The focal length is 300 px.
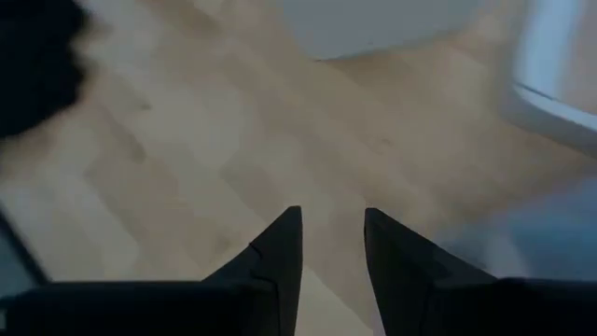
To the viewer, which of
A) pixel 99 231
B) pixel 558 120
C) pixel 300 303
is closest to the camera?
pixel 558 120

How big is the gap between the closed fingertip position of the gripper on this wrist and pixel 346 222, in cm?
20.4

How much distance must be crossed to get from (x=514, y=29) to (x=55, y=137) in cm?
57.1

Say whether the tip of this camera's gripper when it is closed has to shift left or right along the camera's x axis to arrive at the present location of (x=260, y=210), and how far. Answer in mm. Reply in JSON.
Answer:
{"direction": "left", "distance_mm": 54}

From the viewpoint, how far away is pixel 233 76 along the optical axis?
0.361 meters

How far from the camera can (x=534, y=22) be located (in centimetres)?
25.6

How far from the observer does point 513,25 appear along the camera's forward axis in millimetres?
292

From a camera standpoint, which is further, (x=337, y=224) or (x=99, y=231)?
(x=99, y=231)

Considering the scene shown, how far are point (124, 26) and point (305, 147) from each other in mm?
314

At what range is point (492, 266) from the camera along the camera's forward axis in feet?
0.891

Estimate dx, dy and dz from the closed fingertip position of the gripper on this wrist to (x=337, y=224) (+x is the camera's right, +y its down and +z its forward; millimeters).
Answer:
(27, 37, 200)

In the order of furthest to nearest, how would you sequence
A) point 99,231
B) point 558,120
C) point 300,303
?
point 99,231
point 300,303
point 558,120

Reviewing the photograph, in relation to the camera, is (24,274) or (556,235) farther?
(24,274)

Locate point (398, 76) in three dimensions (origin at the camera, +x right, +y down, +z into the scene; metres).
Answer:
(0.102, -0.097, 0.314)

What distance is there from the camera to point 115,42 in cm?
41.4

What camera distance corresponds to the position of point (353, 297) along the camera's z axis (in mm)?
297

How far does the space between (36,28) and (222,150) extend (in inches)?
12.97

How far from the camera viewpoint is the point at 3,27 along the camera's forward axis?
1.369ft

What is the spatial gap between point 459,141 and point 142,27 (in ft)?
1.374

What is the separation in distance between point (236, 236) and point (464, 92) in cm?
27.8

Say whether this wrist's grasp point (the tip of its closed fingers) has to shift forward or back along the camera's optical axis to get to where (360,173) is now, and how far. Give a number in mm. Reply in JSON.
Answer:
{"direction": "forward", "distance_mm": 201}

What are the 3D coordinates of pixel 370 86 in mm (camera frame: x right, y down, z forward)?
(74, -88, 319)

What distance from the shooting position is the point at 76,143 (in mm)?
406

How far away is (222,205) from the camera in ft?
1.123

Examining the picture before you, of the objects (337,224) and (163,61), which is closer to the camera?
(337,224)

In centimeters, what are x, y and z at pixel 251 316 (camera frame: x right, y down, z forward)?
(-0.7, 2.2, 4.5)

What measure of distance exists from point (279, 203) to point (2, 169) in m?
0.422
